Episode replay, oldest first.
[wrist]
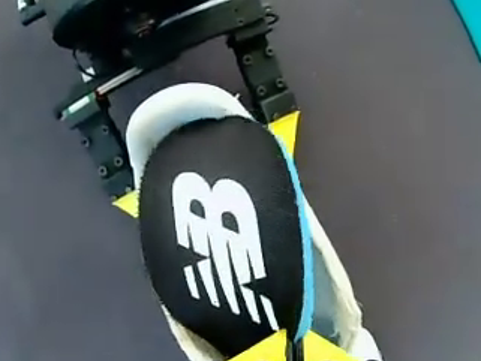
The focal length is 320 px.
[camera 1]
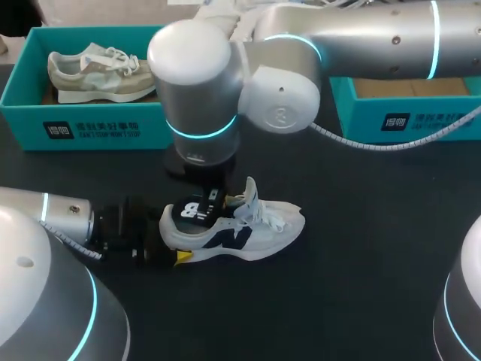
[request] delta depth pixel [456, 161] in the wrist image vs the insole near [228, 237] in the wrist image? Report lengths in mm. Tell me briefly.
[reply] By about 98 millimeters.
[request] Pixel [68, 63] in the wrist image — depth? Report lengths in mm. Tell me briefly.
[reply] About 242 millimeters from the camera.
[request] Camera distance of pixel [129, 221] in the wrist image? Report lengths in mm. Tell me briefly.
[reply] Roughly 226 millimeters.
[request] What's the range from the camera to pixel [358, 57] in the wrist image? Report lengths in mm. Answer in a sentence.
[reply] I'd estimate 228 millimeters.
